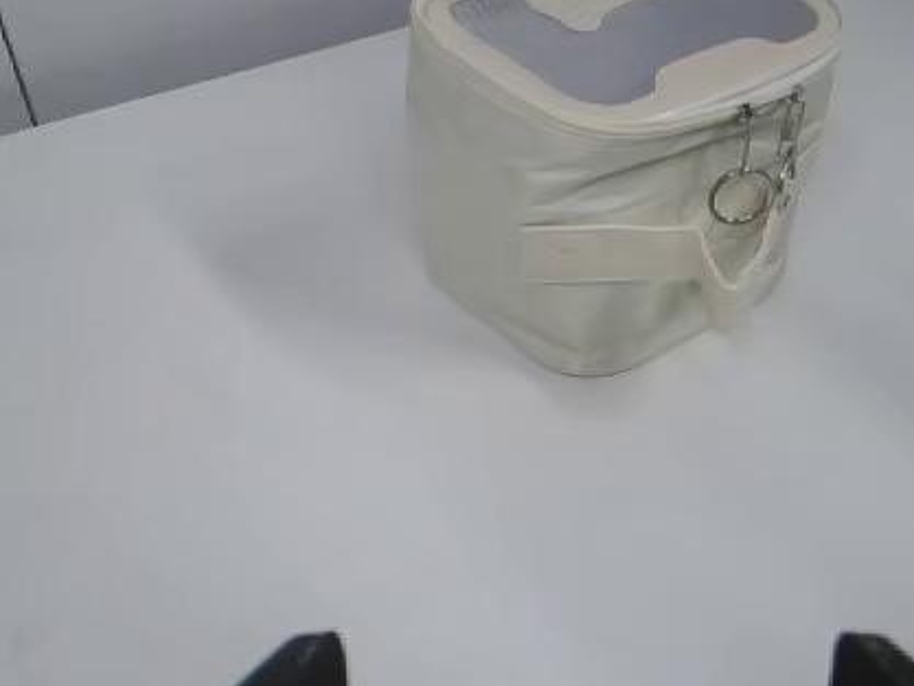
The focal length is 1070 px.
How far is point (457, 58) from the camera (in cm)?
45.0
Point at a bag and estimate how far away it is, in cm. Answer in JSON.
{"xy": [621, 88], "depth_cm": 43.6}
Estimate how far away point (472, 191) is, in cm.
48.7
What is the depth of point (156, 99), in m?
0.673
